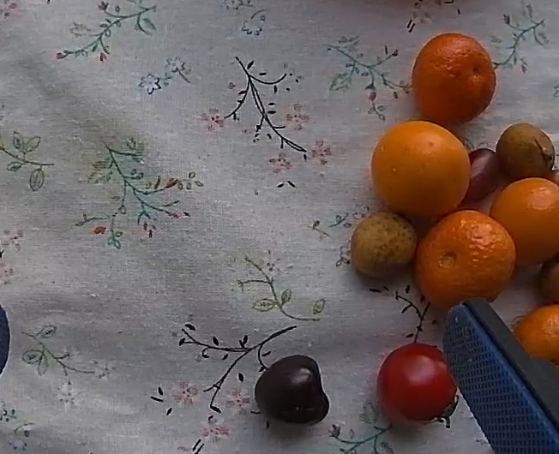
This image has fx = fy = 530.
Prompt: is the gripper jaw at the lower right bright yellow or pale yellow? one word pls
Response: Blue

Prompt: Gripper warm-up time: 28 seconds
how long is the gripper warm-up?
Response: 28 seconds

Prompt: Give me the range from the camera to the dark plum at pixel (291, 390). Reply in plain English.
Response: Measured from the camera, the dark plum at pixel (291, 390) is 0.190 metres away.

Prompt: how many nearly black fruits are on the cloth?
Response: There is one nearly black fruit.

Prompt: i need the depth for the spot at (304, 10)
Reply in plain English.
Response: From the lens, the spot at (304, 10) is about 0.233 metres away.

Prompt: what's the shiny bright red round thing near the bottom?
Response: A tomato

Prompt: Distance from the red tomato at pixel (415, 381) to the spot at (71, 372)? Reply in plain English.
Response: The red tomato at pixel (415, 381) lies at a distance from the spot at (71, 372) of about 0.136 metres.

